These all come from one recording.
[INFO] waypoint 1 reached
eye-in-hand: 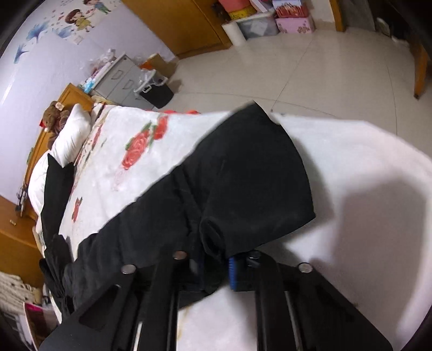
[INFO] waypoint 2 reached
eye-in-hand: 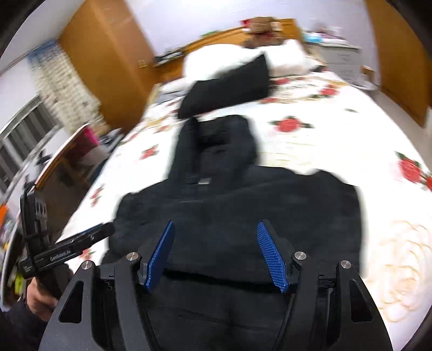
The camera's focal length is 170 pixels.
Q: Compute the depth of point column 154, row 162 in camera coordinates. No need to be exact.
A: 24 inches.
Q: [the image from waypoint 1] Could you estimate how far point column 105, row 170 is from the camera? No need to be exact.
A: 14 inches.
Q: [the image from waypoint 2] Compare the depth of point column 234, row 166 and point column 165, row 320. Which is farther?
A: Point column 234, row 166.
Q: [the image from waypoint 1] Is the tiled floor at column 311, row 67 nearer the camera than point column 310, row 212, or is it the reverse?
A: Point column 310, row 212.
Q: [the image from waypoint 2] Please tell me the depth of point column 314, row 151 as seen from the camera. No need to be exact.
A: 14 inches.
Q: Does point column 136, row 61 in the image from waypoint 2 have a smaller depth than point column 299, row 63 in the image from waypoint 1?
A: Nope.
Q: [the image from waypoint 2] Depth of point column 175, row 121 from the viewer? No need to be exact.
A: 34 inches.
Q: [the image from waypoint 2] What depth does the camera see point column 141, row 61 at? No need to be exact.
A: 47 inches.
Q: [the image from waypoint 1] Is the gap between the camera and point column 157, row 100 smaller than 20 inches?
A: Nope.
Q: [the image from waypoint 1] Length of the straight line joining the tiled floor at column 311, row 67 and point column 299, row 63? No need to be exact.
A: 3 inches.
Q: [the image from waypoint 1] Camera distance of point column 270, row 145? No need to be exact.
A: 4 inches.
